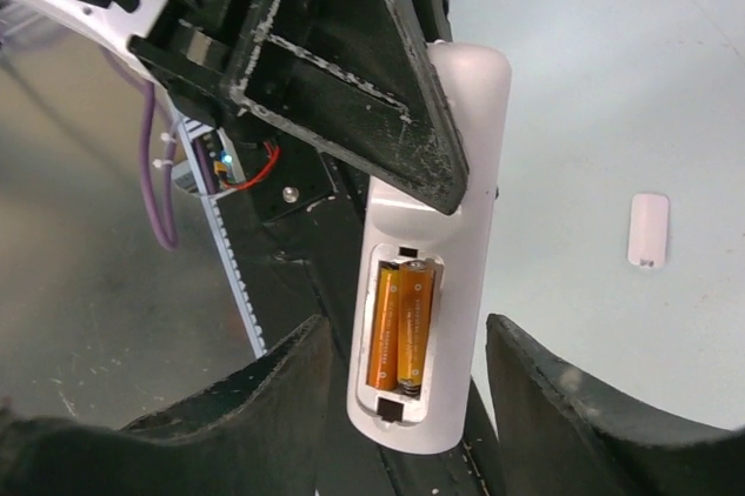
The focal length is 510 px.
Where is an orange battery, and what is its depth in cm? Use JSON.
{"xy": [386, 305], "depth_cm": 17.4}
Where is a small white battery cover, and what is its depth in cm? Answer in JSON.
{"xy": [650, 205], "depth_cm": 40.1}
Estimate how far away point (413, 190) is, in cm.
15.6
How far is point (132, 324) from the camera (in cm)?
46.0
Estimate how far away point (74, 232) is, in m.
0.494
